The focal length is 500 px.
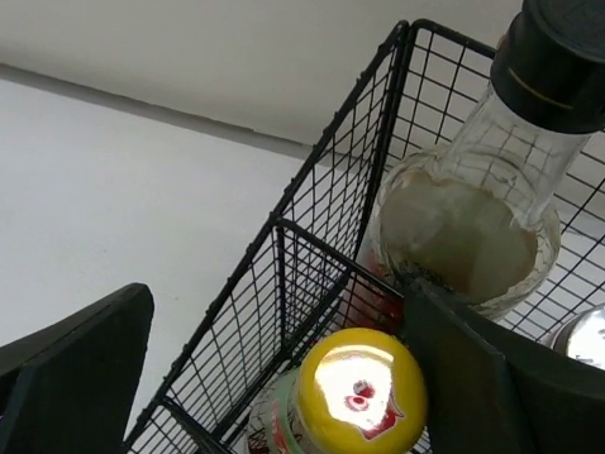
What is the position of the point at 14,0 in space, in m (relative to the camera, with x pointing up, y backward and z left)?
(0.206, -0.445, 0.261)

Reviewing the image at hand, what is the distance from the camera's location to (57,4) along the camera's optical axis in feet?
1.419

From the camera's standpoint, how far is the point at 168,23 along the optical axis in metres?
0.412

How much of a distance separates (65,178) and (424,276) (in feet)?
1.214

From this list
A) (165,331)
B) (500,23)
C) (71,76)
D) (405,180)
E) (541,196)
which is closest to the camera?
(541,196)

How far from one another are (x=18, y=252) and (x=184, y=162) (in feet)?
0.504

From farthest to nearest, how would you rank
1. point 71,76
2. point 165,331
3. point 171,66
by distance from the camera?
point 71,76
point 171,66
point 165,331

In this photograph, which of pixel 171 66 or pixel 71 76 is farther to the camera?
pixel 71 76

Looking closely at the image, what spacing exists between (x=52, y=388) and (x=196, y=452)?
0.246 meters

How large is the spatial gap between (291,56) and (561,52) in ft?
1.059

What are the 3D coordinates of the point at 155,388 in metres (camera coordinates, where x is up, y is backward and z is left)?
(-0.110, -0.337, 0.100)

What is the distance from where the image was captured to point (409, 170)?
172 mm

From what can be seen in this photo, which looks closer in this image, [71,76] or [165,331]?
[165,331]

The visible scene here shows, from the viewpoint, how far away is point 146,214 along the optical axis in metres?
0.415

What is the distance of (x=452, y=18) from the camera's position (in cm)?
33.5

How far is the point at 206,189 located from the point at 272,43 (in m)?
0.132

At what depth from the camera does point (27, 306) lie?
1.206ft

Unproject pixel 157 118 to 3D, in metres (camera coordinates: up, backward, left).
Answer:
(0.106, -0.483, 0.141)

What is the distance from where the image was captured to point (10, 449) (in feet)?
0.249

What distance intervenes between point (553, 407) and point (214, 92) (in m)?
0.435

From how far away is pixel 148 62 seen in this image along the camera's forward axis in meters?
0.454

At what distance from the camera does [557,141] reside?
11.6 centimetres
